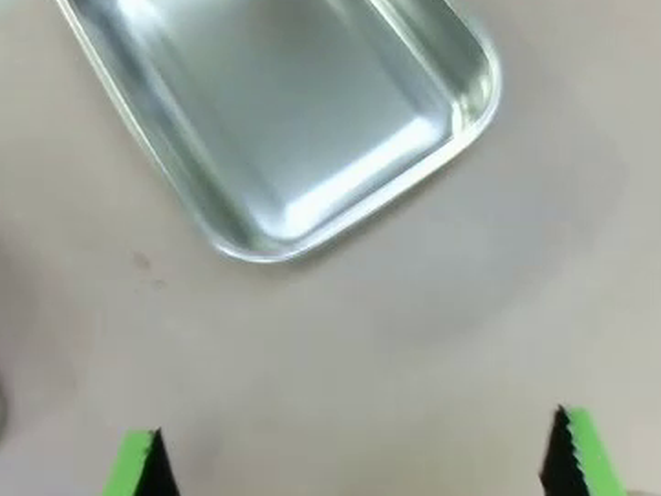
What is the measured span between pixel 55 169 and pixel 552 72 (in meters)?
0.239

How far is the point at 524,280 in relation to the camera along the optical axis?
27.8 centimetres

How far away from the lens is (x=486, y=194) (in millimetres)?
284

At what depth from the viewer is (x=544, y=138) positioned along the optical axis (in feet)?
0.932

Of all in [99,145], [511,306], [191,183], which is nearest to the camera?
[191,183]

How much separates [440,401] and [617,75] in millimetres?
170

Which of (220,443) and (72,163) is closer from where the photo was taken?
(220,443)

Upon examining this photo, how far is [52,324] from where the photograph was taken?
0.294 m

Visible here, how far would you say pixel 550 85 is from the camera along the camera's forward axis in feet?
0.940

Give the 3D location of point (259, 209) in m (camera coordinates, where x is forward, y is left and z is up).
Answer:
(0.284, 0.031, 0.017)

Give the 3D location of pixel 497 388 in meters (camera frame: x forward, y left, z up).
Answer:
(0.273, -0.071, -0.060)

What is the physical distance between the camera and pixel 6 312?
0.966 ft

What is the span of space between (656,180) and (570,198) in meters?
0.044

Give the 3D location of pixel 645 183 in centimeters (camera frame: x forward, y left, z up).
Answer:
(27.7, -14.3, 2.9)

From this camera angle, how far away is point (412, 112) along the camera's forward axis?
285 millimetres

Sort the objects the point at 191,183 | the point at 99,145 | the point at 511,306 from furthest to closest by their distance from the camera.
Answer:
1. the point at 99,145
2. the point at 511,306
3. the point at 191,183

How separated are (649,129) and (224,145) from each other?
19.4cm

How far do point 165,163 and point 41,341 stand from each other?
0.119m

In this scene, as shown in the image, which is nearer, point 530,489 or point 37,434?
point 530,489

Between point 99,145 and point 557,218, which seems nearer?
point 557,218

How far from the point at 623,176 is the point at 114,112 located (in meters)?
0.239

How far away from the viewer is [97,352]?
290 millimetres

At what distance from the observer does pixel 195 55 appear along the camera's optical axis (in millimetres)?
295
